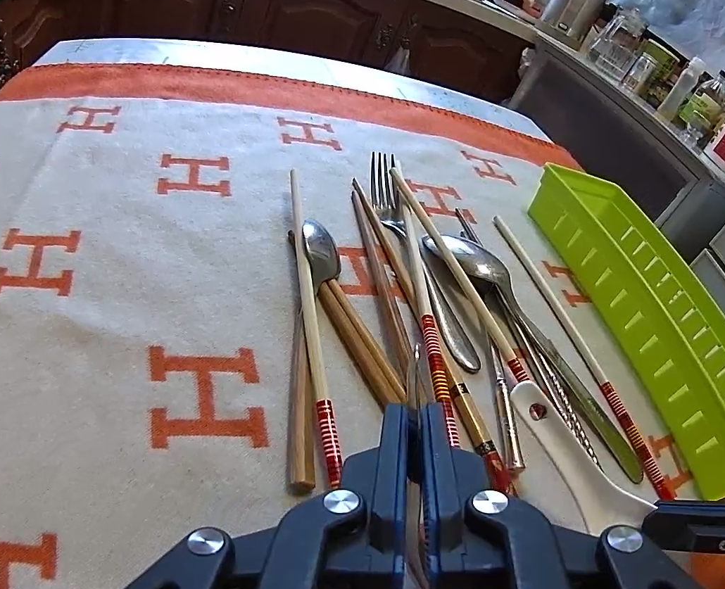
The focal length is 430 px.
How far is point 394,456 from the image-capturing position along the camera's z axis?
0.309ft

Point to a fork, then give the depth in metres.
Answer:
[385, 197], 0.286 metres

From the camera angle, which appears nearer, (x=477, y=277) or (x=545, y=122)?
(x=477, y=277)

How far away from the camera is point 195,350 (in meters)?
0.172

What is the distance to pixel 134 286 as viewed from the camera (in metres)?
0.183

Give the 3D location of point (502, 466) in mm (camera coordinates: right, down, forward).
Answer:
(61, 76, 173)

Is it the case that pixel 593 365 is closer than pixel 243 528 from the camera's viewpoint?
No

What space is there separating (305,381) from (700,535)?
17.6cm

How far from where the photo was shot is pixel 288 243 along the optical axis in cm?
23.3

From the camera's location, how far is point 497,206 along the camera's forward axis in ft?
1.116

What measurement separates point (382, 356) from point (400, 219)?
11.2 centimetres

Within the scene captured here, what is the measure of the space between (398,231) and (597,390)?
15.8 cm

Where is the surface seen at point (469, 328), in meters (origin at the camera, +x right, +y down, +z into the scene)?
(0.059, 0.018, 0.231)

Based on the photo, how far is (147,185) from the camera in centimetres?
23.0

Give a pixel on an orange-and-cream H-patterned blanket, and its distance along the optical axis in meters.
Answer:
(55, 324), 0.155 meters

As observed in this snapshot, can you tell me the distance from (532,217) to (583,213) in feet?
0.193

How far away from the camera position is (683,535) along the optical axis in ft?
0.390

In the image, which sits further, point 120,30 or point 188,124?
point 120,30

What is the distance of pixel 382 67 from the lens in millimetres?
948
